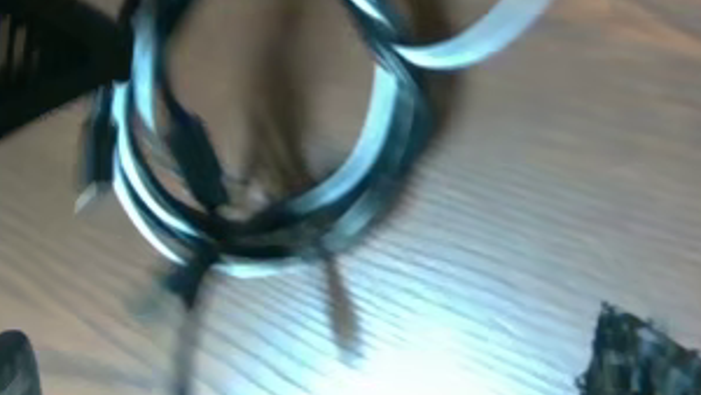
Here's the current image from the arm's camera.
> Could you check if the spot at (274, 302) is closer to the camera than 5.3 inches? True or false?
False
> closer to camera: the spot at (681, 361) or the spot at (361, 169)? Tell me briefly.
Should be the spot at (681, 361).
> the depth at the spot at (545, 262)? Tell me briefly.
Estimated at 10.3 inches.
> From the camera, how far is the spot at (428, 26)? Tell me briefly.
Maybe 10.8 inches.
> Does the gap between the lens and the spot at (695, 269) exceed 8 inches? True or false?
True
